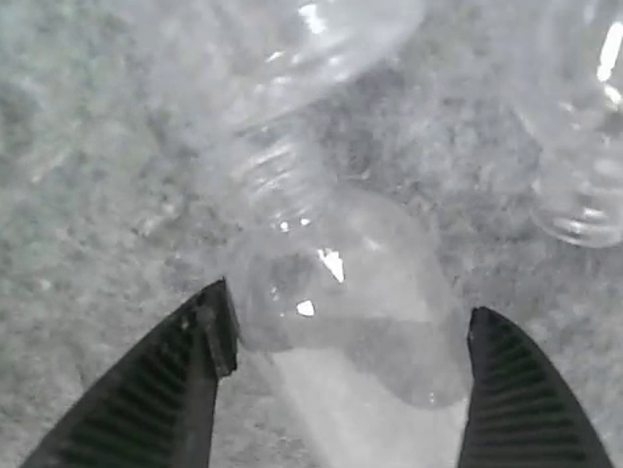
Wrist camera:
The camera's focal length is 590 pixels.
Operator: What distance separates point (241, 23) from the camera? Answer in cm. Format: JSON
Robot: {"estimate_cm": 11.9}
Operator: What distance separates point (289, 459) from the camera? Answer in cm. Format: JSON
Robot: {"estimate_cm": 16.8}
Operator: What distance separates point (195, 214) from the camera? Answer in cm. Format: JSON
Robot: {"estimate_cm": 13.6}
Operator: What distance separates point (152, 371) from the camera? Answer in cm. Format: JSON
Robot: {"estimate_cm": 10.6}
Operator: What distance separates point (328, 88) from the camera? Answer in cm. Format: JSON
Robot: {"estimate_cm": 12.5}
